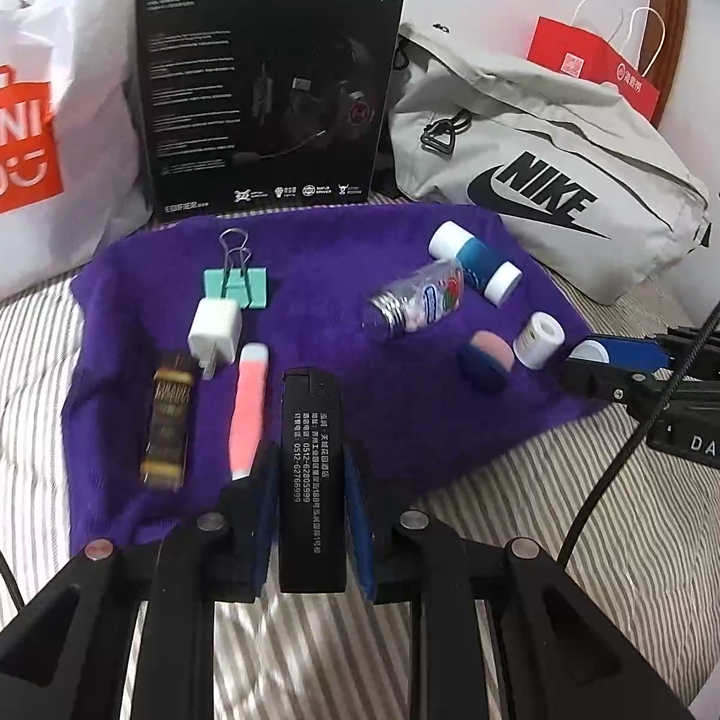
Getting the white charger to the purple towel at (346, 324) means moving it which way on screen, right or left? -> Right
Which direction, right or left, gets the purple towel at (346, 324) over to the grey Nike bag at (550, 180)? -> Right
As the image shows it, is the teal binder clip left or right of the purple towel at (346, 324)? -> Left
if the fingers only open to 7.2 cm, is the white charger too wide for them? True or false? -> False
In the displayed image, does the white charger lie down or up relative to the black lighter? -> Up
